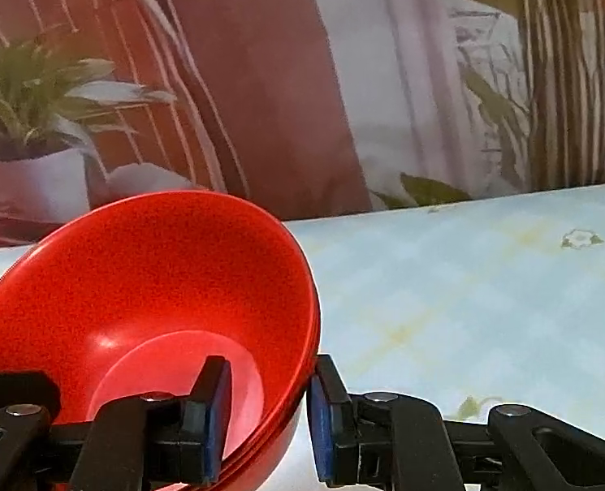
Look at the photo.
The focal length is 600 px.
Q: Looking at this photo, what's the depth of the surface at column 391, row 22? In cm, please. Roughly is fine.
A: 42 cm, roughly.
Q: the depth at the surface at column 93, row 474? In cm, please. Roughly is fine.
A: I'd estimate 7 cm.
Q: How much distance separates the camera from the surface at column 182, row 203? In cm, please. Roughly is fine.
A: Its depth is about 18 cm.
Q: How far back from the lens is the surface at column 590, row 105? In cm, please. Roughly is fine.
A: 42 cm from the camera.
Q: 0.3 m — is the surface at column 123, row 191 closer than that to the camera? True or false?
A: false
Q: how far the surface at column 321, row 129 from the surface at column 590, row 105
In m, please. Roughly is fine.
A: Straight line: 0.22 m.
